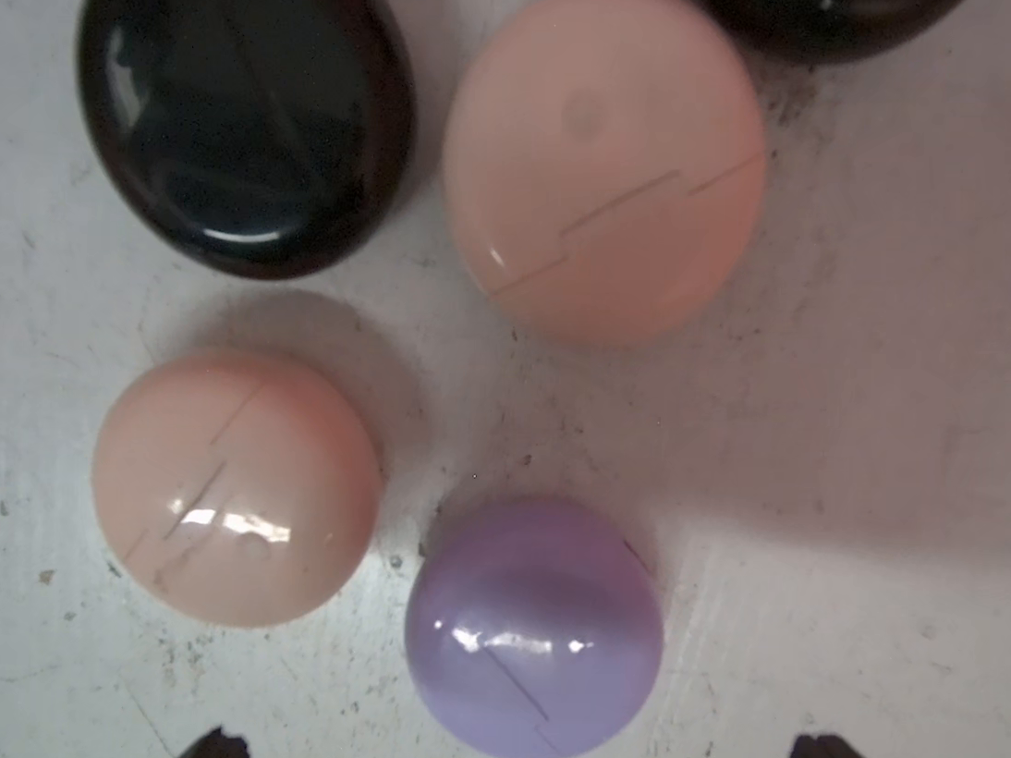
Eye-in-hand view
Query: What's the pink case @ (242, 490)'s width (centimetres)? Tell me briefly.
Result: The real-world width of the pink case @ (242, 490) is close to 4.8 centimetres.
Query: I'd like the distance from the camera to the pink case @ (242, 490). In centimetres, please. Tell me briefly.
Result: Along the camera's viewing axis, the pink case @ (242, 490) is 10.5 centimetres out.
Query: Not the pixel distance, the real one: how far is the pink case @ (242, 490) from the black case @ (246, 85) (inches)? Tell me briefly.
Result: Going straight from the pink case @ (242, 490) to the black case @ (246, 85) covers 2.3 inches.
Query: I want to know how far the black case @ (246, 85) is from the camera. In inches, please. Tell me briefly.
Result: The distance from the camera to the black case @ (246, 85) is 3.5 inches.
